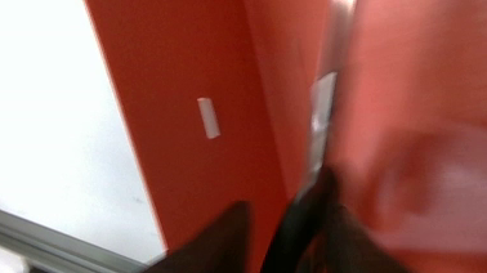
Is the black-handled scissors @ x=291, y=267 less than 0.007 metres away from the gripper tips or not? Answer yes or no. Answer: no
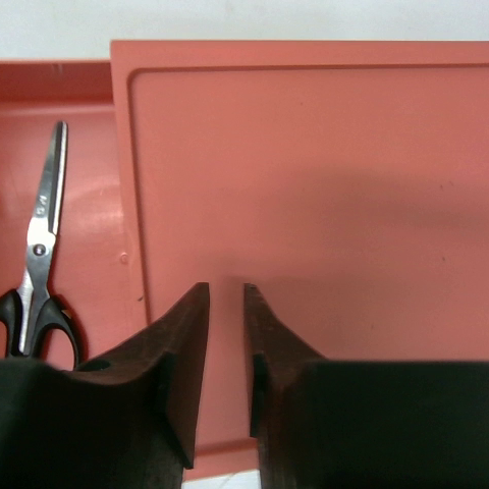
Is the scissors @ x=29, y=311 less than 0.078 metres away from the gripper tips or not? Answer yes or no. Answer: no
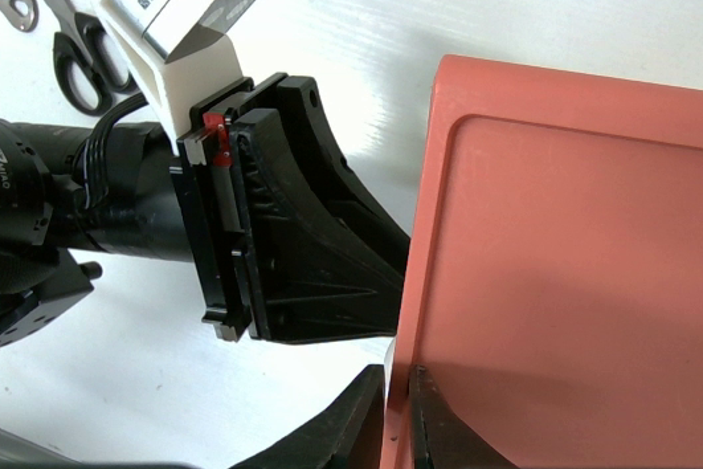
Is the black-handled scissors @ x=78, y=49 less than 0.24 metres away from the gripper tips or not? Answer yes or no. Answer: no
